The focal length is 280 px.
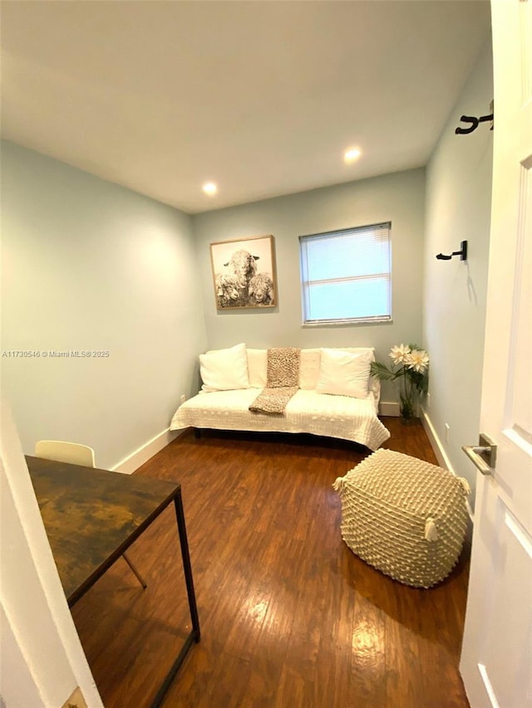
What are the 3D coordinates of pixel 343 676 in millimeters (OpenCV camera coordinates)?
(293, 1215, 1043)

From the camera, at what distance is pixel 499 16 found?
2.17 feet

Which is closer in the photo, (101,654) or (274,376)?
(101,654)

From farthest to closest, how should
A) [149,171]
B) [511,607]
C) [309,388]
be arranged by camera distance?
[309,388], [149,171], [511,607]

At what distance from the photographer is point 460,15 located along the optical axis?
113 centimetres

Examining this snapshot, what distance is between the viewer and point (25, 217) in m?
1.76

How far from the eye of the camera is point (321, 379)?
9.43 feet

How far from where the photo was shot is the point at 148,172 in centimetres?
222

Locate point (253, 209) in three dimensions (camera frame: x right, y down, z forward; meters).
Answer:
(-0.14, -1.63, 3.11)

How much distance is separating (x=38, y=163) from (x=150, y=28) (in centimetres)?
127

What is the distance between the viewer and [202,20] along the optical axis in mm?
1076

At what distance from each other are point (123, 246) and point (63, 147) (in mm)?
758

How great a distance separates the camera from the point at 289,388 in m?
3.02

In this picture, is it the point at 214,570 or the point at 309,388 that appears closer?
the point at 214,570

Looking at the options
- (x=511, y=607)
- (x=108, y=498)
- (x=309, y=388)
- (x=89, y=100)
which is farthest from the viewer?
(x=309, y=388)

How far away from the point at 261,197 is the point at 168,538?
10.4 feet

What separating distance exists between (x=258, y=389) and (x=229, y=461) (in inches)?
34.3

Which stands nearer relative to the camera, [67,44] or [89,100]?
[67,44]

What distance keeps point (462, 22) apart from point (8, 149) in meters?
2.44

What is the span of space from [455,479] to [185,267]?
10.2 ft

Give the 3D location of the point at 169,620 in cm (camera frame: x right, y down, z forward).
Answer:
(-44, 122, 127)

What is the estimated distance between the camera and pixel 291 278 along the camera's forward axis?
316cm

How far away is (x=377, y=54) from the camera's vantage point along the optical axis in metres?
1.31
